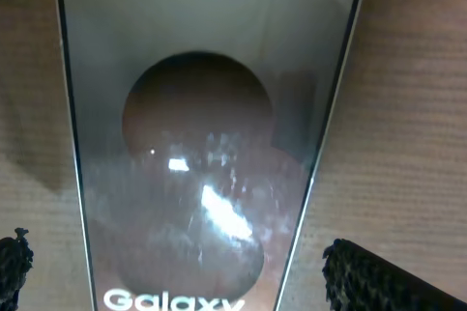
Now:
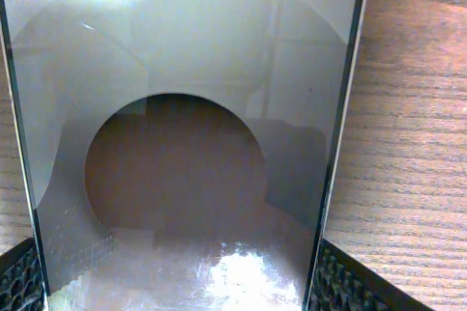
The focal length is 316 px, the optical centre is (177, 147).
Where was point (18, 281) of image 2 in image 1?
on the gripper
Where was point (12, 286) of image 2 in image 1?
on the gripper
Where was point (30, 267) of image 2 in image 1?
on the gripper
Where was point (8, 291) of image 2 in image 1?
on the gripper
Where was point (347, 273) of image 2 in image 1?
on the gripper
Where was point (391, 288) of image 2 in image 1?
on the gripper
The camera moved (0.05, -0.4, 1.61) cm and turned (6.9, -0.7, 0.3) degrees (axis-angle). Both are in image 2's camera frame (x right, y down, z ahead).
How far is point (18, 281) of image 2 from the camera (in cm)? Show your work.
Same point in image 1: it moves with the camera, so can't triangulate
Estimated depth ≈ 8.2 cm
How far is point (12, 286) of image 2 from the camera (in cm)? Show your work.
Same point in image 1: it moves with the camera, so can't triangulate
Estimated depth ≈ 7.9 cm
